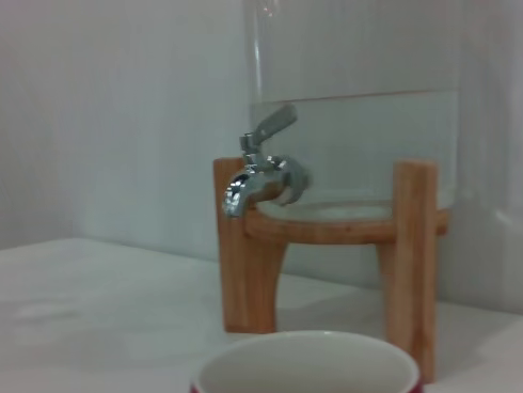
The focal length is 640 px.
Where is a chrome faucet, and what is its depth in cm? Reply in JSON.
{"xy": [279, 178], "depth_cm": 42.4}
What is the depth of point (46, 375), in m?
0.47
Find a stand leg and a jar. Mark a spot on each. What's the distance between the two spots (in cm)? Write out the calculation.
Stand leg: pixel (409, 258), depth ≈ 40.0 cm
Jar: pixel (366, 68), depth ≈ 41.1 cm
Difference across the image ≈ 12.3 cm
Depth difference = 41.1 - 40.0 = 1.1 cm
Total distance = √(difference across the image² + depth difference²) = √(12.3² + 1.1²) = 12.3 cm
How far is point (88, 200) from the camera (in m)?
0.97
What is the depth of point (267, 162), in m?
0.43
